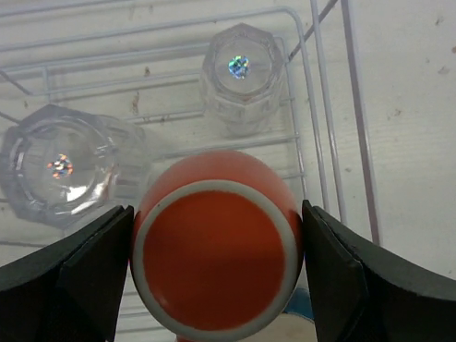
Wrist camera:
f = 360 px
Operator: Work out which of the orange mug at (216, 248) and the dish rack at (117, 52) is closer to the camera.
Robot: orange mug
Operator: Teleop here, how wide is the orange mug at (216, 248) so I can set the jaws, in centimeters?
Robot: 6.1
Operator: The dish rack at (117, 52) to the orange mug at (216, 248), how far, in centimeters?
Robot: 24.2
